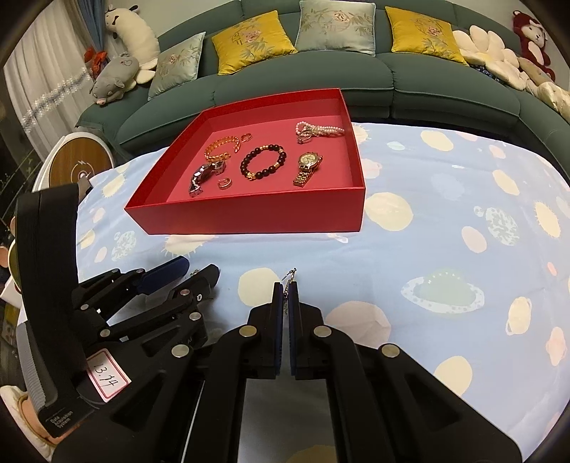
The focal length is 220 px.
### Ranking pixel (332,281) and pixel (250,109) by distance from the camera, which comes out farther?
pixel (250,109)

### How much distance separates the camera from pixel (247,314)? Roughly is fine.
0.15 m

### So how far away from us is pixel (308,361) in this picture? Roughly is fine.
0.07 m

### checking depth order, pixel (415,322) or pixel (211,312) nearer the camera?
pixel (415,322)

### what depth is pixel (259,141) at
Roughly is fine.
0.31 m

